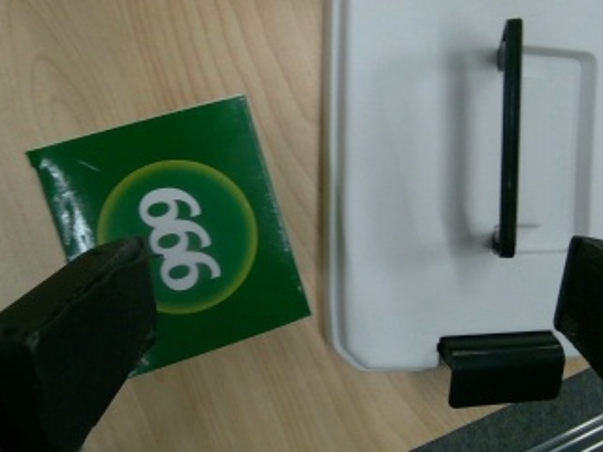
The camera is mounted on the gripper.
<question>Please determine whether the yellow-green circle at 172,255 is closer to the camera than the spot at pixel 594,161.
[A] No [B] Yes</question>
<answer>[B]</answer>
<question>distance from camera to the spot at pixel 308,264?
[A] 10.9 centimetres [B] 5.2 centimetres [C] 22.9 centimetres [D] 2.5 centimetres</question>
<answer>[C]</answer>
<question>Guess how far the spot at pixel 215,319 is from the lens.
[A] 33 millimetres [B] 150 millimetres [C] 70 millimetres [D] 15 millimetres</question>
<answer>[B]</answer>
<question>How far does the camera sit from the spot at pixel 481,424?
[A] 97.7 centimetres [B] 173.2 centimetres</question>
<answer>[A]</answer>
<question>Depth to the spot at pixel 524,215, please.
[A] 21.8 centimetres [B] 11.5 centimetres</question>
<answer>[A]</answer>
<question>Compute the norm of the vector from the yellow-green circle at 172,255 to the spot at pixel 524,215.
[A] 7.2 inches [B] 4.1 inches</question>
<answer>[A]</answer>
